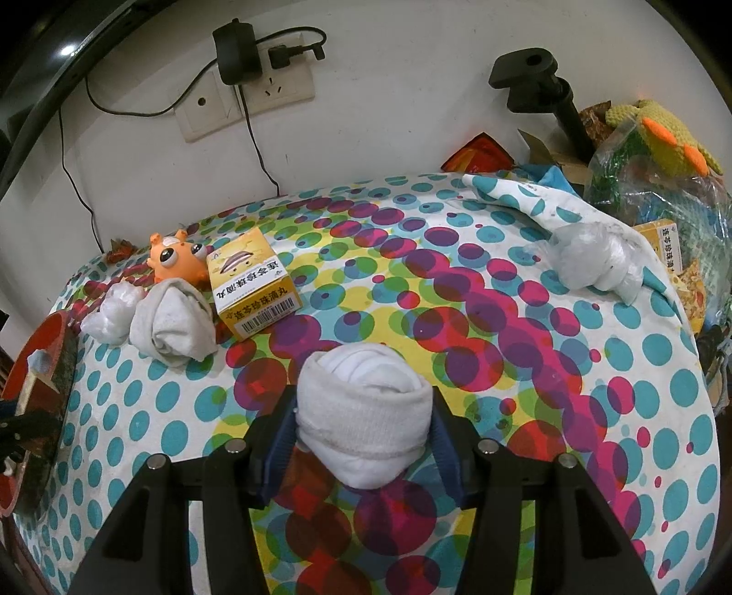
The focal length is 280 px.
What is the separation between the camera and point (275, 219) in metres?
0.28

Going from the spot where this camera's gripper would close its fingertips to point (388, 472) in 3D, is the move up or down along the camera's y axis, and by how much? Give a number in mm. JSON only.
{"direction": "down", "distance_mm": 21}

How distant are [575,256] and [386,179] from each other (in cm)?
23.5

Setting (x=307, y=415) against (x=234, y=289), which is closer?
(x=307, y=415)

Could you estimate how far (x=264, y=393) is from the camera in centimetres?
14.7

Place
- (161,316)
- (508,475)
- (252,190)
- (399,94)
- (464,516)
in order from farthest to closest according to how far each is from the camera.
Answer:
1. (252,190)
2. (399,94)
3. (161,316)
4. (464,516)
5. (508,475)

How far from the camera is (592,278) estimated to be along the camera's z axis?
0.445 feet

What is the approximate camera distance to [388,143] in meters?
0.28

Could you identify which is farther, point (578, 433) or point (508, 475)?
point (578, 433)

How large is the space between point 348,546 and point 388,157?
0.35 m

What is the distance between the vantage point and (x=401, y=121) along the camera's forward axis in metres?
0.26

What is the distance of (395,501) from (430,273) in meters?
0.14

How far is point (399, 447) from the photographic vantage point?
3.56 inches

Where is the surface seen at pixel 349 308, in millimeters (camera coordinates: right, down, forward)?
(-8, -5, 178)

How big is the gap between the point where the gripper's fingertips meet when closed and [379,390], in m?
0.04

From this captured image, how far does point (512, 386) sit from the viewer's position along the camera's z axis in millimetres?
123

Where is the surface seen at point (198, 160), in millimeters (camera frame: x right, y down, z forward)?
(-208, -200, 275)

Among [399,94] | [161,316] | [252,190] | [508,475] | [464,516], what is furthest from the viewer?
[252,190]

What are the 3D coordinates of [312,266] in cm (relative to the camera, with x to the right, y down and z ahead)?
(-3.8, -3.9, 21.5)

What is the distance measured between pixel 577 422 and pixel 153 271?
1.376ft

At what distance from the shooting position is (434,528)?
8.9 cm

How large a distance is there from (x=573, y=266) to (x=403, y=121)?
0.24 meters

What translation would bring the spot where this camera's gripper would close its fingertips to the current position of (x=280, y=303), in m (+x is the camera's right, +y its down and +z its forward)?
(-0.053, -0.045, 0.044)

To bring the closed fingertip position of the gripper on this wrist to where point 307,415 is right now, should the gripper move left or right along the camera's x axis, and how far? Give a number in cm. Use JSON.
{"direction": "left", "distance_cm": 2.1}

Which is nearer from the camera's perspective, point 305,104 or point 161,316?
point 161,316

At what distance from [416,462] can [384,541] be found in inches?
1.53

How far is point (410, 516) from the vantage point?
0.09 metres
